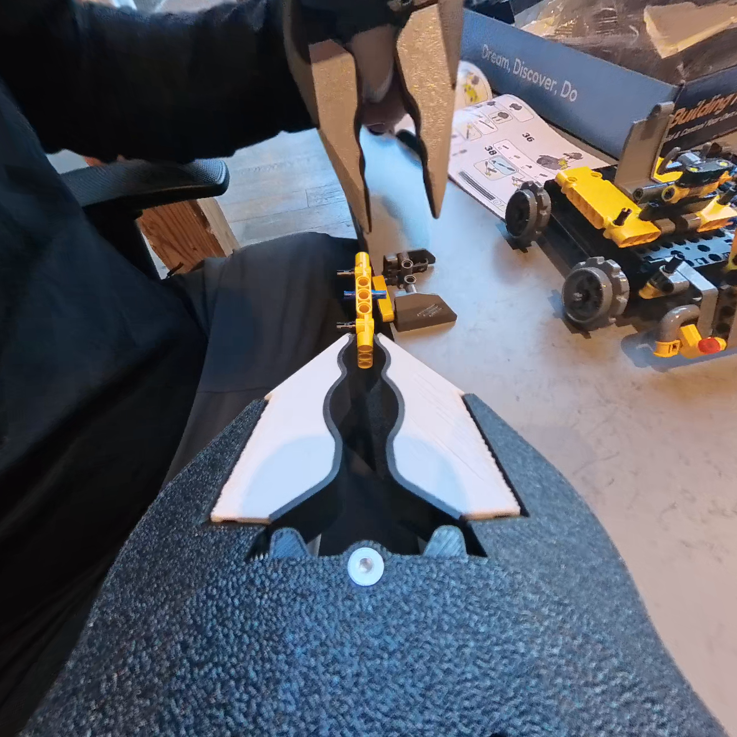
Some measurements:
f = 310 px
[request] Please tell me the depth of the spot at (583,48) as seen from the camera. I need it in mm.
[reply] 269 mm
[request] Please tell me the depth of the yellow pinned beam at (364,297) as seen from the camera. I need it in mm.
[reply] 154 mm
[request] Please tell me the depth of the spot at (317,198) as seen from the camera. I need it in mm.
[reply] 1525 mm
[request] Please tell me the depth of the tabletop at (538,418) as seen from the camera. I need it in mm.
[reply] 162 mm
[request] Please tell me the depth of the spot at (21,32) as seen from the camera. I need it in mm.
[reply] 231 mm
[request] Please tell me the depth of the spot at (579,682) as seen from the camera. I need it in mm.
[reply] 40 mm
